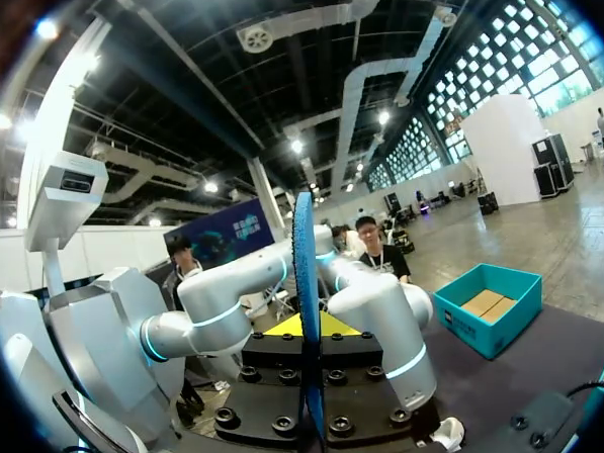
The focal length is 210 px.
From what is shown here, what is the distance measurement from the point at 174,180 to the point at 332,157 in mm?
5372

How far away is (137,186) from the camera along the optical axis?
449.6 cm

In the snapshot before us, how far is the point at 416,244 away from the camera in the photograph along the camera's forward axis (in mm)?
4711

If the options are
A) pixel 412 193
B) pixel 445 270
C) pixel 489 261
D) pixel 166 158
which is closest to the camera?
pixel 489 261

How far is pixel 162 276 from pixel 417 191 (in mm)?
7628

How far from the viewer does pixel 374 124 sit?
674.7 cm

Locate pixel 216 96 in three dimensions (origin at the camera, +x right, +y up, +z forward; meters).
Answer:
(-1.959, 2.919, 3.860)

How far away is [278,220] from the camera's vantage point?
6165 mm

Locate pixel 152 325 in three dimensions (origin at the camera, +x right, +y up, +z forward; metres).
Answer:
(-0.377, -0.238, 0.391)

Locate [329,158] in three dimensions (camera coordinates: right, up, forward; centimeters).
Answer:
(96.5, 247.2, 738.8)

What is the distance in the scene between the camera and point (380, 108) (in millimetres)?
6069

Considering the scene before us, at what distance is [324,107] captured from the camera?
5560 mm

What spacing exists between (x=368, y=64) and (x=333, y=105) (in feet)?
6.13

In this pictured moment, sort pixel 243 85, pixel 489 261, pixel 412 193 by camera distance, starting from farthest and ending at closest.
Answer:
pixel 412 193 > pixel 243 85 > pixel 489 261

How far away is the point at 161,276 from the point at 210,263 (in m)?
1.28

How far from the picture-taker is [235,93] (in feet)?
13.32

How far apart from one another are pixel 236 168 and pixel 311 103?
3.10 m

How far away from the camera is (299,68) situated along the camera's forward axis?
12.469ft

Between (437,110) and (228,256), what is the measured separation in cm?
810.2

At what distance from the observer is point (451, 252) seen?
123.85 inches

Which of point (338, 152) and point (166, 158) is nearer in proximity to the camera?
point (166, 158)

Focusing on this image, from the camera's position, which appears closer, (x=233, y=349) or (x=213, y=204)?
(x=233, y=349)

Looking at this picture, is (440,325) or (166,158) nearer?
(440,325)
